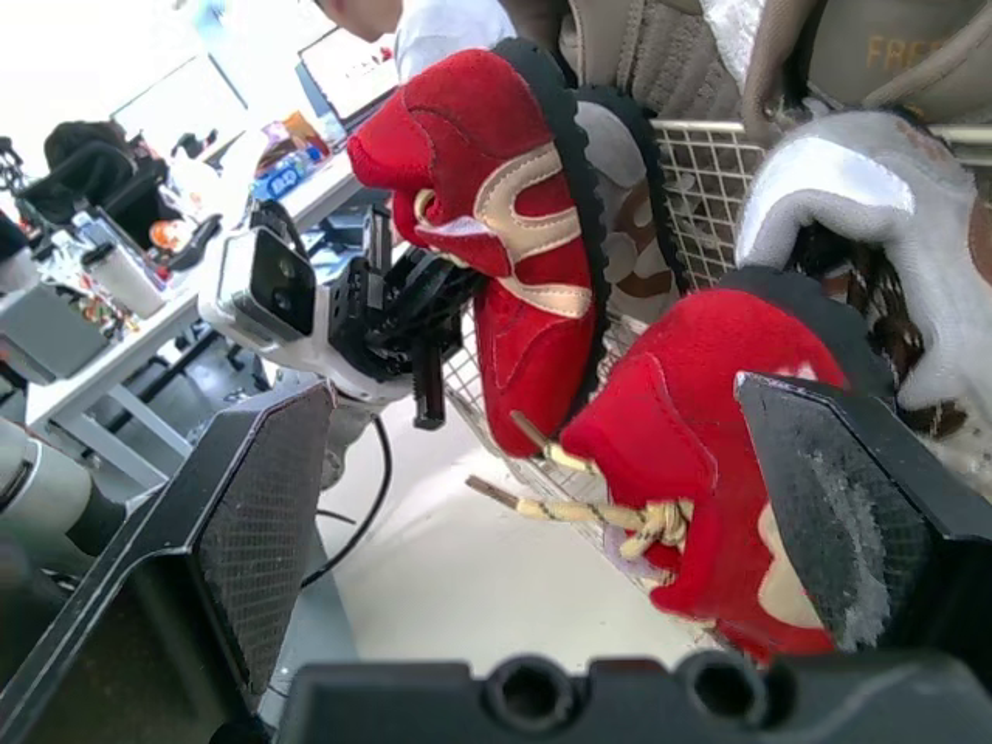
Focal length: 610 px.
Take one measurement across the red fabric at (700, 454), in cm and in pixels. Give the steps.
Actual span ≈ 8.1 cm
Edges: (693, 617), (708, 292)
Span in pixels = √((708 - 693)² + (617 - 292)²) = 325 px
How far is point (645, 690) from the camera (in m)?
0.05
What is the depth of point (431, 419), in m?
0.27
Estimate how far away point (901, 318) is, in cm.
14.9
